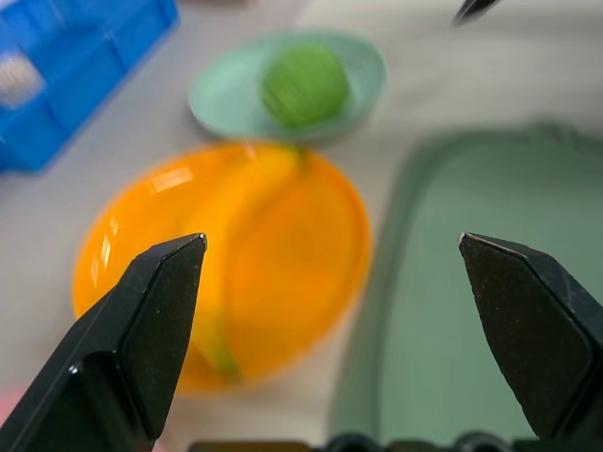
Prompt: Please determine how far apart the surface at <577, 364> and the surface at <228, 188> are. Roughly is fine. Use a full sentence.
Response: The distance separating the surface at <577, 364> and the surface at <228, 188> is roughly 223 millimeters.

Prompt: How far back from the lens is the surface at <577, 364>? Roughly is fine. Use a full sentence.
Response: The surface at <577, 364> appears at a camera distance of 62 millimeters.

Prompt: Compare the surface at <228, 188> with the surface at <116, 401>: which one is closer to the camera? Use a full sentence.
Response: Of the surface at <228, 188> and the surface at <116, 401>, the camera is closer to the surface at <116, 401>.

Prompt: Can you tell how far the surface at <65, 338> is from the camera? Roughly is fine. Use a full sentence.
Response: The distance from the camera to the surface at <65, 338> is 63 millimeters.

Prompt: How much distance separates the camera from the surface at <243, 369>? Roughly is fine. Use a full sentence.
Response: The camera sees the surface at <243, 369> at a depth of 199 millimeters.

